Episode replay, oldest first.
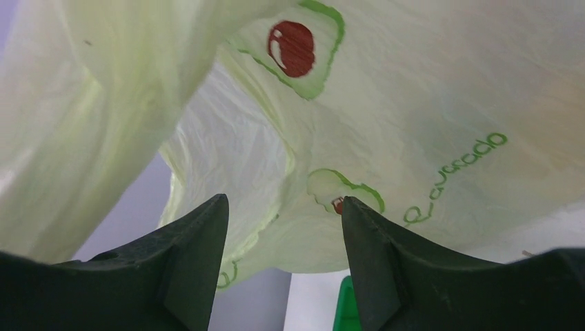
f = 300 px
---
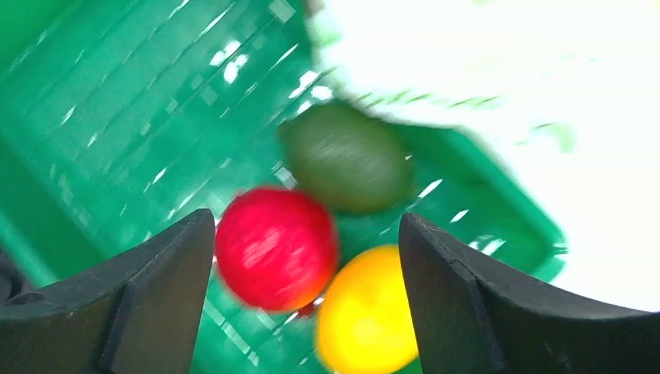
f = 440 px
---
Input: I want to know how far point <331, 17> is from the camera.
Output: around 19.0 centimeters
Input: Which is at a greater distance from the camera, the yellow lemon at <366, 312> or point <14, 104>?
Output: point <14, 104>
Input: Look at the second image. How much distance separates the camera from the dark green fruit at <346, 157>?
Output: around 24.9 centimeters
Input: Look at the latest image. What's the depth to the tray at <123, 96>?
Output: around 31.4 centimeters
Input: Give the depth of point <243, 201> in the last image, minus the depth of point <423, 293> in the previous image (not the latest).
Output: 19.5 centimeters
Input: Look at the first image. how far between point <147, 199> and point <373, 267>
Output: around 51.5 centimeters
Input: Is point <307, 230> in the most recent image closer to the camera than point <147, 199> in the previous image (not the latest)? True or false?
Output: true
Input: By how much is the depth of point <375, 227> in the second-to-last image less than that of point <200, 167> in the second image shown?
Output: 21.3 centimeters
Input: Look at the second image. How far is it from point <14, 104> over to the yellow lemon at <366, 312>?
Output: around 30.1 centimeters
